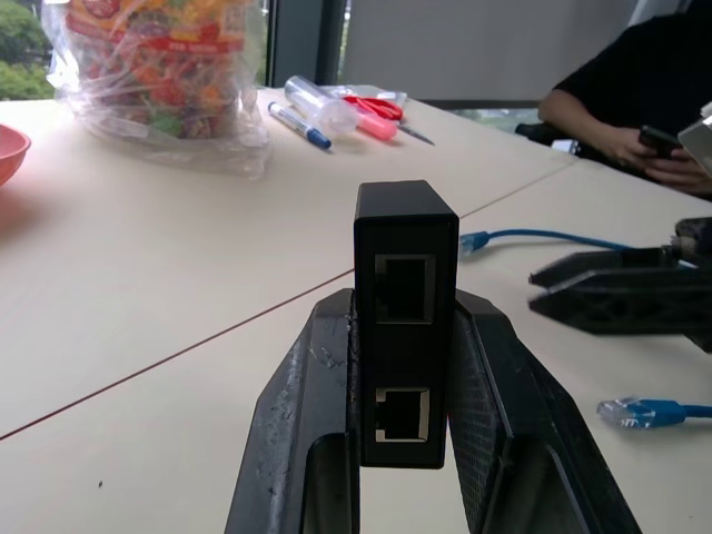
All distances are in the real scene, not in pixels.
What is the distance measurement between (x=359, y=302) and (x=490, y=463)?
36 mm

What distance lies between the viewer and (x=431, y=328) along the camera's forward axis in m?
0.084

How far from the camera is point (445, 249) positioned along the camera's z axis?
81 mm

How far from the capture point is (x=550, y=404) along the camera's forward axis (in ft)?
0.205

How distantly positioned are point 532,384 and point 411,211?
36 millimetres

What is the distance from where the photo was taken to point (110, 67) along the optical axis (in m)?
0.292

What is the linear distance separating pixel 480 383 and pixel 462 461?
19 mm

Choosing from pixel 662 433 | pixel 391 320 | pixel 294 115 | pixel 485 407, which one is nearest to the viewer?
pixel 485 407

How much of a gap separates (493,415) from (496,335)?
1.5 centimetres

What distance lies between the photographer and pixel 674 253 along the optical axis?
0.670ft

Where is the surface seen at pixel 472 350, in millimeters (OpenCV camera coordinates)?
(19, 13, 71)

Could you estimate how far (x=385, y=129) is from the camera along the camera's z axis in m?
0.490

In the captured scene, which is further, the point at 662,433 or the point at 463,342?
the point at 662,433

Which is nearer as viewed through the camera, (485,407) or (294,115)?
(485,407)

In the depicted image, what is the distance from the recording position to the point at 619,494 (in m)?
0.055

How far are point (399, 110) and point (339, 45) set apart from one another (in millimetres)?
254

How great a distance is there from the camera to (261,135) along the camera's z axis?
1.300 ft

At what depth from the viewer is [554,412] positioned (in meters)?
0.062

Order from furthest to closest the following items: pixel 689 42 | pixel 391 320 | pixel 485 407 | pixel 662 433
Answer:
pixel 689 42, pixel 662 433, pixel 391 320, pixel 485 407

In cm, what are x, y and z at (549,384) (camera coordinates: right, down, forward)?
(2.9, 1.8, 6.6)

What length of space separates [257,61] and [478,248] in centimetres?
24.5

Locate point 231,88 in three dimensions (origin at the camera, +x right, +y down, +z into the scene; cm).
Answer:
(-10.0, -14.5, 35.0)

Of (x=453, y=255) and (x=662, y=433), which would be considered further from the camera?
(x=662, y=433)
